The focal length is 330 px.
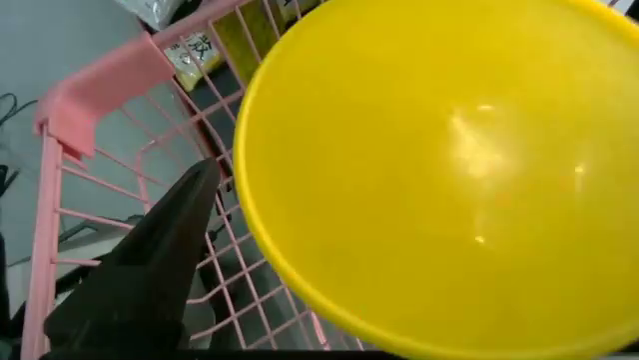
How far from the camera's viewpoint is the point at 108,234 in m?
0.720

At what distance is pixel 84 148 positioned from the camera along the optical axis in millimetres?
200

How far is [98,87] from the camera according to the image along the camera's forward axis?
197mm

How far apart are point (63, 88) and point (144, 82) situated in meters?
0.043

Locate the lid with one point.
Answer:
(450,171)

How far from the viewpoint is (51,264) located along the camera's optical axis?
151mm

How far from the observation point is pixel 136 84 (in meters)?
0.208

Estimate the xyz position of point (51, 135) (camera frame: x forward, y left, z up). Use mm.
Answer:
(182, 150, 24)

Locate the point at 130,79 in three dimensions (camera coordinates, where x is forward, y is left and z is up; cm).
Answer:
(20.4, 11.8, 6.2)

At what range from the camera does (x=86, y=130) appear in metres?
0.205

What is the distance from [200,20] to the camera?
20.6 centimetres

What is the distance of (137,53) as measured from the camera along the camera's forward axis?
0.196m
